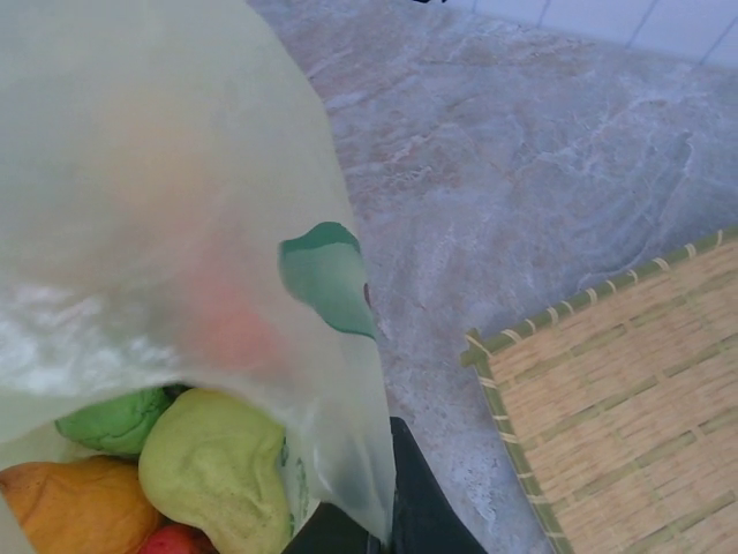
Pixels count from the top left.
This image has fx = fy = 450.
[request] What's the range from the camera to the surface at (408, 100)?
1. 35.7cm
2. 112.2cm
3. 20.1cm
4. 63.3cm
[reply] 1. 35.7cm
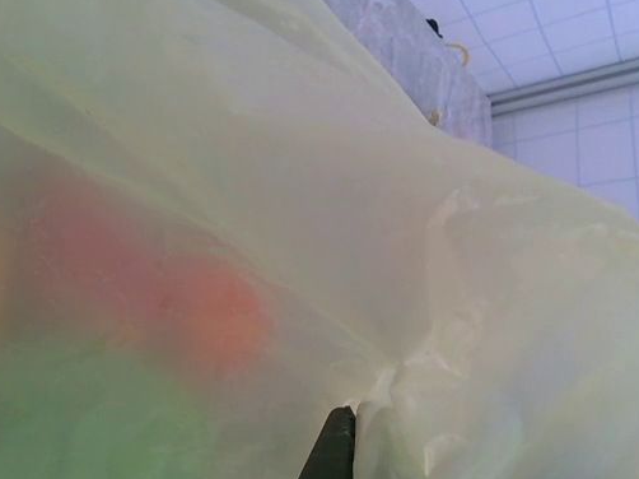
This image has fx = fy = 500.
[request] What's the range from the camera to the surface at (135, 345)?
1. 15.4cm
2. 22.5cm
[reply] 2. 22.5cm
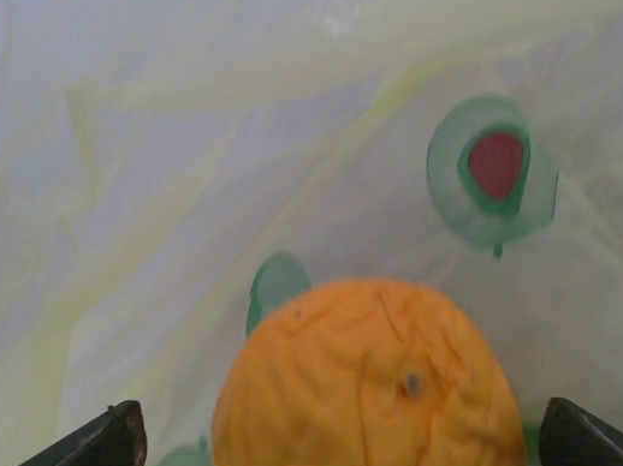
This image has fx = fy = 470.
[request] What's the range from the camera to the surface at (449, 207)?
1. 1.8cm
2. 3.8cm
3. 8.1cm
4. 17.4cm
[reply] 4. 17.4cm
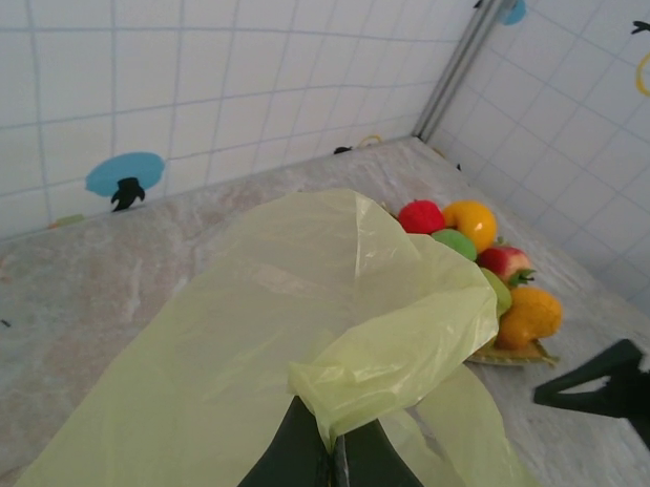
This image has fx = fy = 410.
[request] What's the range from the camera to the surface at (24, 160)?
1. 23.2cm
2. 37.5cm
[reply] 2. 37.5cm
